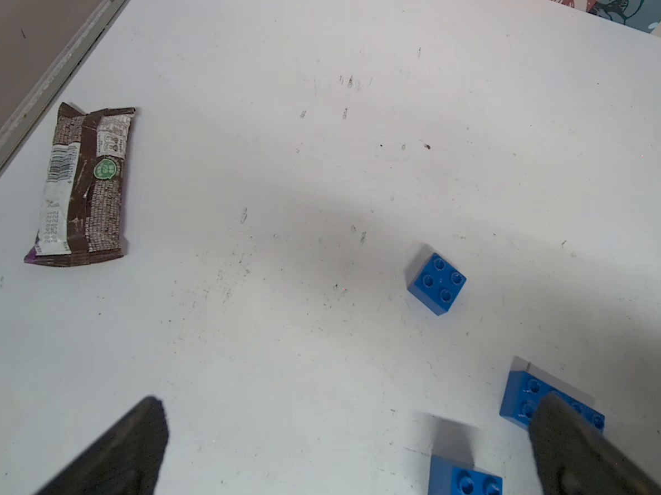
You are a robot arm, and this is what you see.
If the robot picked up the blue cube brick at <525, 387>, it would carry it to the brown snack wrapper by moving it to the left in the frame.
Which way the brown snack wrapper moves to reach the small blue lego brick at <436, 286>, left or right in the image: right.
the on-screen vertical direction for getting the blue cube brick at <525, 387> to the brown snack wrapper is up
